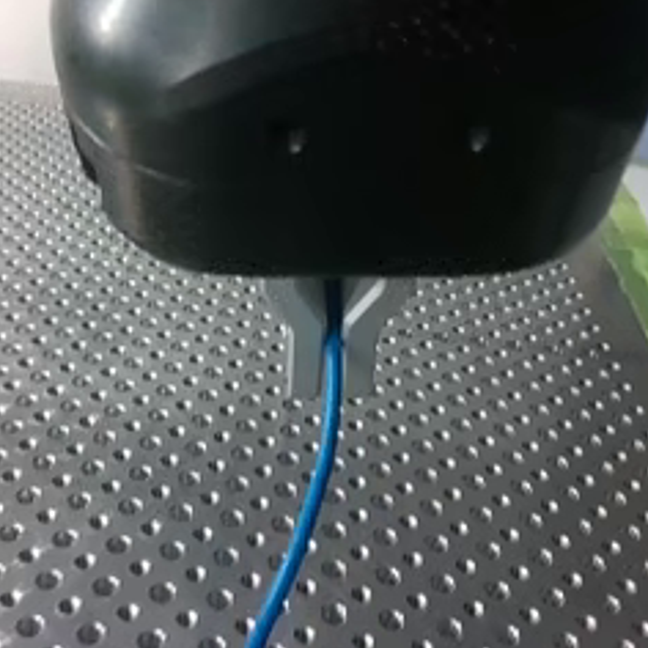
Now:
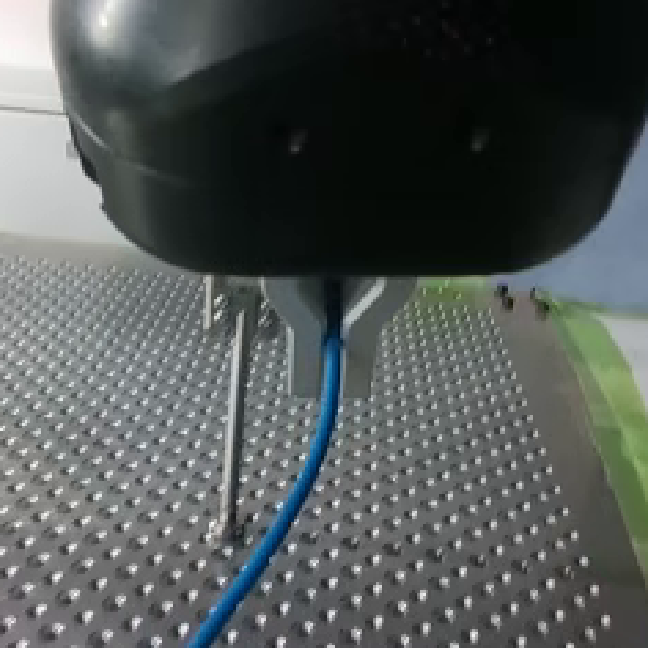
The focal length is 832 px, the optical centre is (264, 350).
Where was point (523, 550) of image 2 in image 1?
[555, 338]
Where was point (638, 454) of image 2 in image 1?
out of view
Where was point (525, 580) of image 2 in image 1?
[559, 359]
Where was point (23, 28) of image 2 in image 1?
out of view
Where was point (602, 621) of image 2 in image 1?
[626, 388]
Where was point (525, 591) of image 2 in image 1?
[560, 367]
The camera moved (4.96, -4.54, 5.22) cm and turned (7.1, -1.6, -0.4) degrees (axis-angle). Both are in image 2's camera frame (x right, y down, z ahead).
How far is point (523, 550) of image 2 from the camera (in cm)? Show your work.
Same point in image 1: (555, 338)
Lens distortion: small
Corrected for the turn = (555, 338) rotated by (-7.1, 1.6, 0.4) degrees = (583, 444)
Shift in y = 444 − 550 = -106 px
Pixels from centre = 444 − 350 = 94 px
Depth = (focal length × move down − pixels from centre × move ahead) / shift = (832 × (-4.54) − 94 × 5.22) / (-106) = (-3777.28 − 490.68) / (-106) = -4267.96 / (-106) = 40.3 cm
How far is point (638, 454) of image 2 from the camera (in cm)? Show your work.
Same point in image 1: out of view, so can't triangulate
Estimated depth ≈ 50.0 cm
